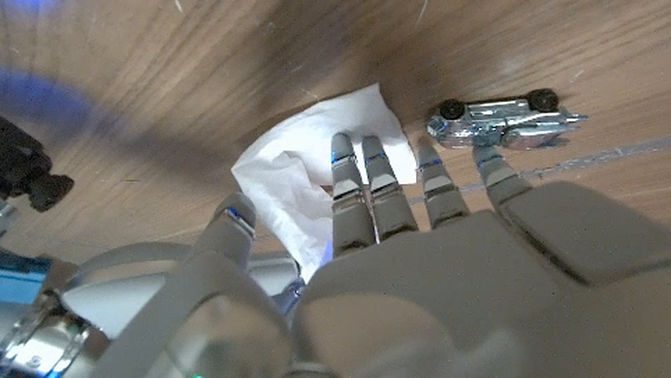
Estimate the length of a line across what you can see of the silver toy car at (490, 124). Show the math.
True size ~ 7.9 cm
Edge pixels: (428, 132), (573, 114)
Apparent size = sqrt((573 - 428)**2 + (132 - 114)**2) = 146 px
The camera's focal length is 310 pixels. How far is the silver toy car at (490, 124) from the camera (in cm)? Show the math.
Distance from the camera = focal length * true size / apparent size = 310 * 7.9 / 146 = 16.8 cm
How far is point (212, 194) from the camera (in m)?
0.299
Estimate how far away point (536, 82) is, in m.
0.157
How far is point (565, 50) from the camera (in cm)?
13.8
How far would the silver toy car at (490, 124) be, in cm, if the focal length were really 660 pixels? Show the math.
Distance from the camera = focal length * true size / apparent size = 660 * 7.9 / 146 = 35.7 cm
